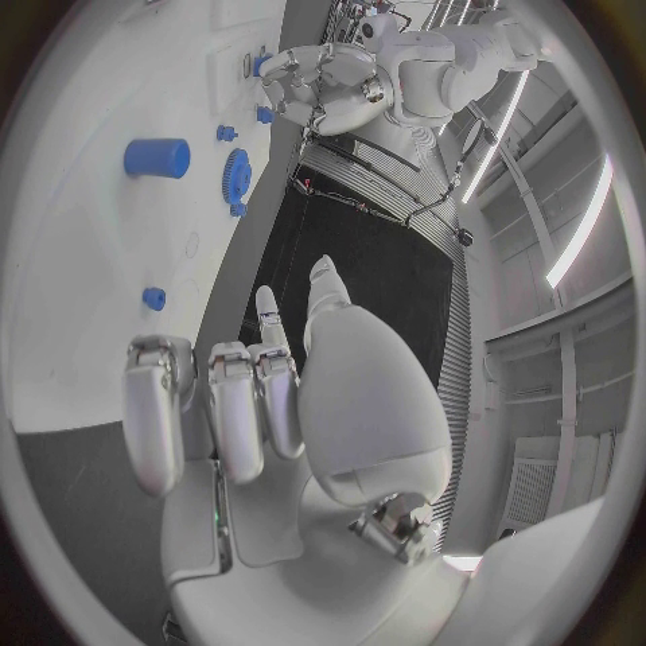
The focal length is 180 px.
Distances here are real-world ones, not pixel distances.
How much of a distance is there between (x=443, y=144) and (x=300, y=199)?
341.0 cm

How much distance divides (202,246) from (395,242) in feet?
3.823

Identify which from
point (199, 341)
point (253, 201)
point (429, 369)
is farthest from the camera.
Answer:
point (429, 369)

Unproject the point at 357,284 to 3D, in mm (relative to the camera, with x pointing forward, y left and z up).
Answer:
(1000, -221, 176)

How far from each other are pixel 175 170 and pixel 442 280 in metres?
1.539

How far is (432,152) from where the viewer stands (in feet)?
6.628

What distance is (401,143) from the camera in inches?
21.04

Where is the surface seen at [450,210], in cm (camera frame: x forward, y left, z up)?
(172.7, -163.0, 111.8)

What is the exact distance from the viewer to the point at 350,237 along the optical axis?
100.8 centimetres

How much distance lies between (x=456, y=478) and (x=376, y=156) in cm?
267.1

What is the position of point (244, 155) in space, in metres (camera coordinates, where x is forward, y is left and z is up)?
(0.184, 0.095, 0.173)

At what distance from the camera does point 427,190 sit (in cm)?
170.4

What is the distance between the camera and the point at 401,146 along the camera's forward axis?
52.9 centimetres

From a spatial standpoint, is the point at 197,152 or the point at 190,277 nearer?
the point at 197,152

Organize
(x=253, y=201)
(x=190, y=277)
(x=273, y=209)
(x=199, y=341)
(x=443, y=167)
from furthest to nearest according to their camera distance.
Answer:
1. (x=443, y=167)
2. (x=273, y=209)
3. (x=253, y=201)
4. (x=199, y=341)
5. (x=190, y=277)

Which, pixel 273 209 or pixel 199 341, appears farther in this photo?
pixel 273 209

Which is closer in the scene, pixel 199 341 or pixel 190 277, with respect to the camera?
pixel 190 277

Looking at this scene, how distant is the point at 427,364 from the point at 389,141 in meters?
1.086

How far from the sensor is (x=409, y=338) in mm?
1079

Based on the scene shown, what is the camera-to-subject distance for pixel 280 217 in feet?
2.951

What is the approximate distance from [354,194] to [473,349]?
5.150ft

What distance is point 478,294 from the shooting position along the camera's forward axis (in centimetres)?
152.1

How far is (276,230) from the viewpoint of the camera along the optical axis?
2.918ft
